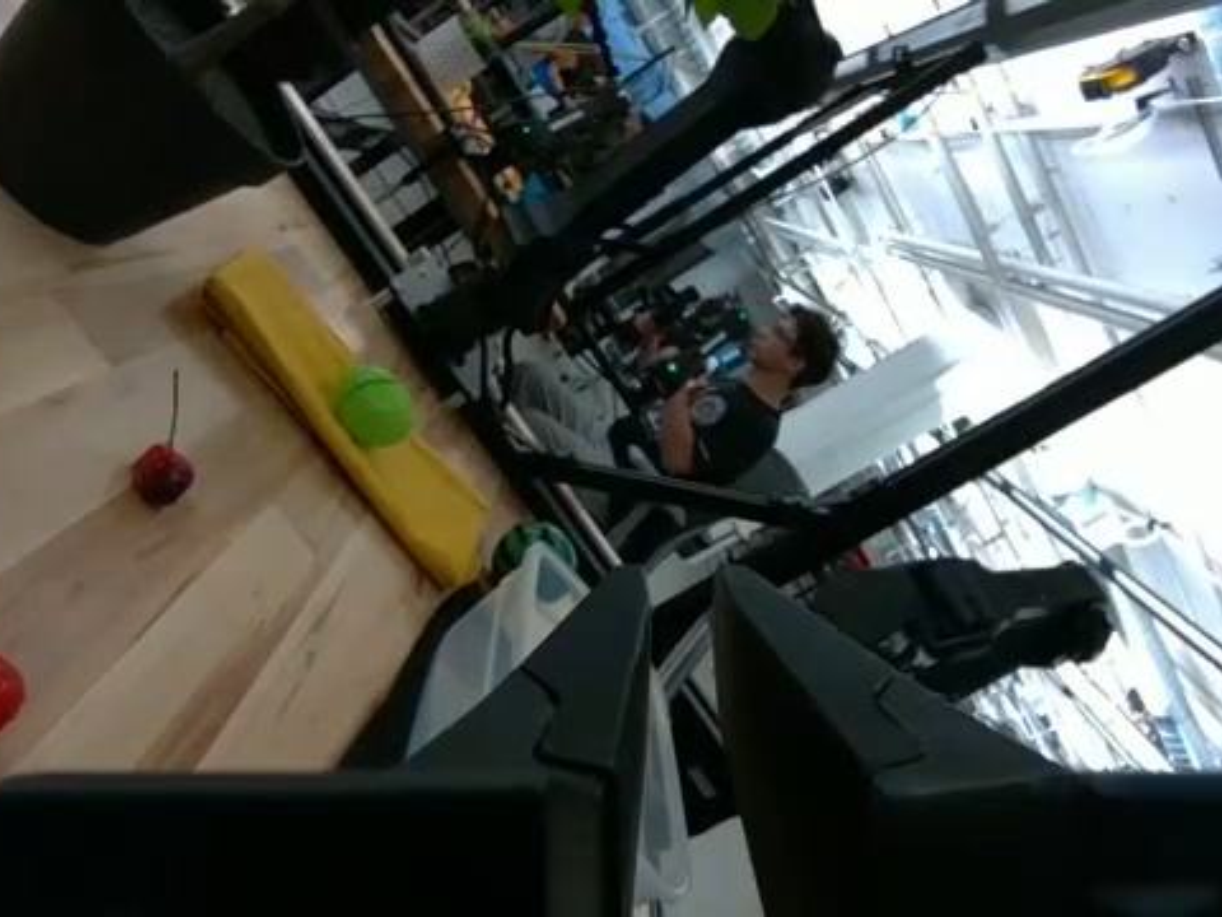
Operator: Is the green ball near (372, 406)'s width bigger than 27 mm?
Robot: yep
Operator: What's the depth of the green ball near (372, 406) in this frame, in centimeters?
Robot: Around 50.3 cm.
